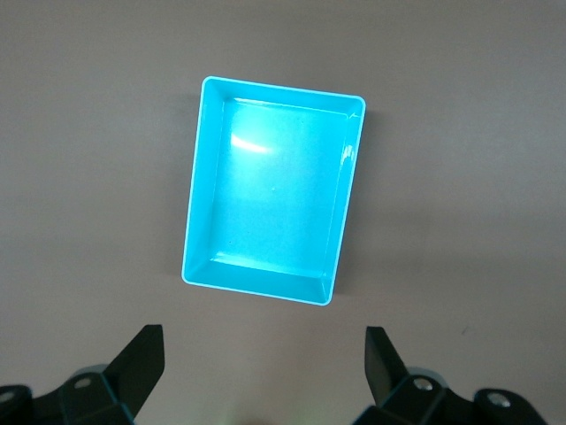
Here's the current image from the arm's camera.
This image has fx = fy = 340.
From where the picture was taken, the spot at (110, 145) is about 619mm away.
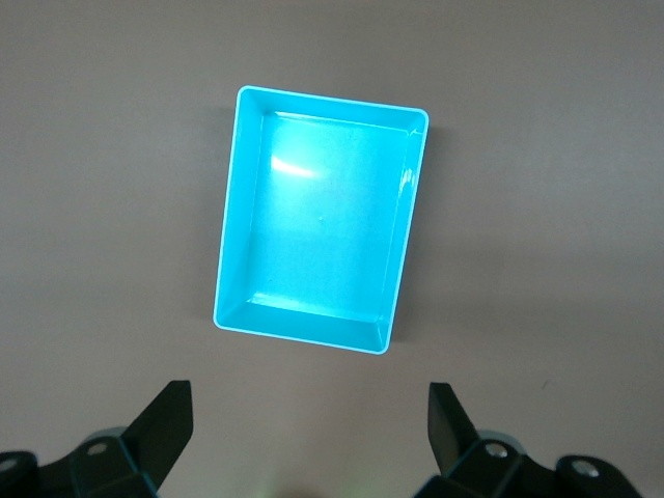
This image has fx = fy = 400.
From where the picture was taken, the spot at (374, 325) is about 627mm away.
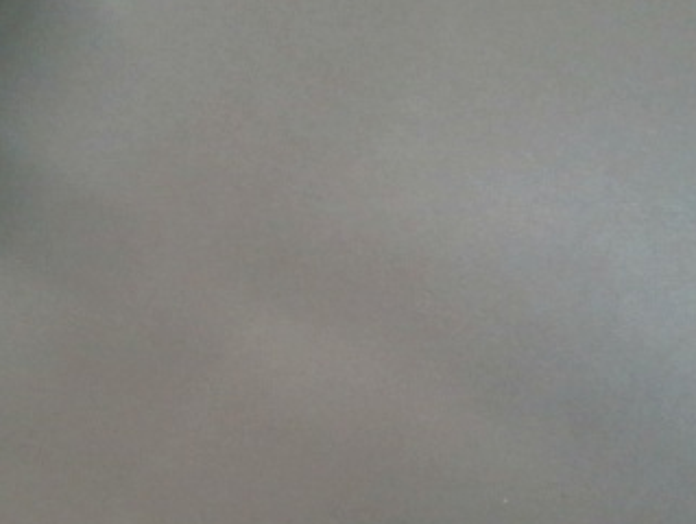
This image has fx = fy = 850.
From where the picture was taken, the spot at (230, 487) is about 352mm away.
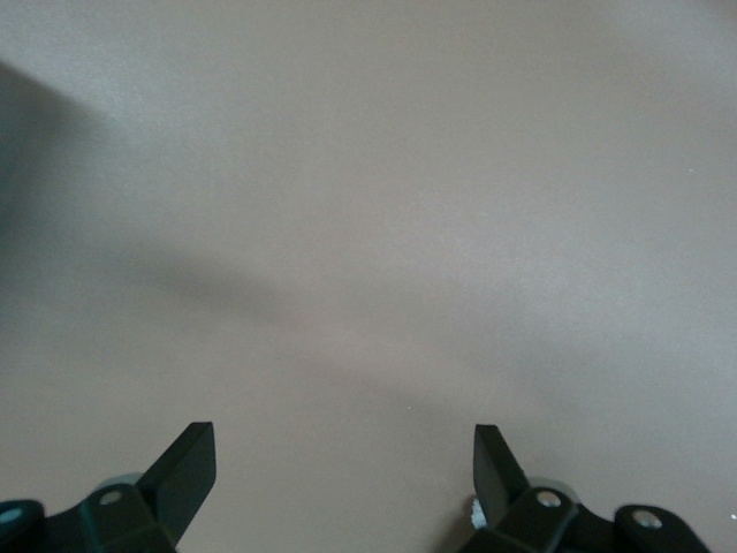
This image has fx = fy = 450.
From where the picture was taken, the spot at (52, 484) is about 284mm away.
